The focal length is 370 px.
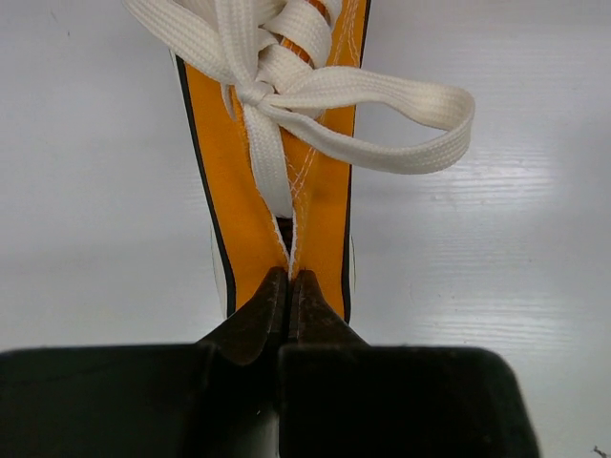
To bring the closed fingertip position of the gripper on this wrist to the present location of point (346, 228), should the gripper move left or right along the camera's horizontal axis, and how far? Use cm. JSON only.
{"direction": "right", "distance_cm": 2.1}

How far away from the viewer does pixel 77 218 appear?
0.298 m

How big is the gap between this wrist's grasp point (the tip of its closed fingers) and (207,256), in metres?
0.159

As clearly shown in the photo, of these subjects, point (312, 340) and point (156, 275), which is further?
point (156, 275)

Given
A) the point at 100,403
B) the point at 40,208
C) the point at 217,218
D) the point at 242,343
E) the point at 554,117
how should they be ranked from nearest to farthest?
the point at 100,403
the point at 242,343
the point at 217,218
the point at 554,117
the point at 40,208

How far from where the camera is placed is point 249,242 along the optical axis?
139mm

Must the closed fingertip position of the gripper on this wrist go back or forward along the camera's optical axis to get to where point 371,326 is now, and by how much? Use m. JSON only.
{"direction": "forward", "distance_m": 0.135}

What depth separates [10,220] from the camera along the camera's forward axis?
0.994 feet

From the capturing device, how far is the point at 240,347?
0.073 meters

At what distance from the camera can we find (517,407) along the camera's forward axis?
0.102 feet

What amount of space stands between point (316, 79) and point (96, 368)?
0.105 meters

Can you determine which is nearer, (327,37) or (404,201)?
(327,37)

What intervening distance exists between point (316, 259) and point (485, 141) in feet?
0.646

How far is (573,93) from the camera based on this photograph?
0.869ft

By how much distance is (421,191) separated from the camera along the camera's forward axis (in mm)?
277

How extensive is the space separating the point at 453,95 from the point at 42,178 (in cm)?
32.0

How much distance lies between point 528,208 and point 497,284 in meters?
0.060

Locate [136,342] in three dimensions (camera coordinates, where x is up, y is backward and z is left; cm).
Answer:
(-8.7, -29.8, 13.8)

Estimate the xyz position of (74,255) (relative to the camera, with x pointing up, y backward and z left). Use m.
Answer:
(-0.017, -0.300, 0.189)

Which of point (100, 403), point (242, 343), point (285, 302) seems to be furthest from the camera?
point (285, 302)

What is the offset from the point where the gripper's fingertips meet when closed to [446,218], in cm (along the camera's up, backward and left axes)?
(2.8, -12.7, -10.8)

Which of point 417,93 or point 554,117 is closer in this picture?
point 417,93

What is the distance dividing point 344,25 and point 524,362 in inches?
10.50

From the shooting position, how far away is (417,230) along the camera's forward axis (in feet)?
0.913

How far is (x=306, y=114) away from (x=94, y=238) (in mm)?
252

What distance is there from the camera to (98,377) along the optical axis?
0.106ft

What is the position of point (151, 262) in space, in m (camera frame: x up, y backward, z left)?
(-0.023, -0.295, 0.124)
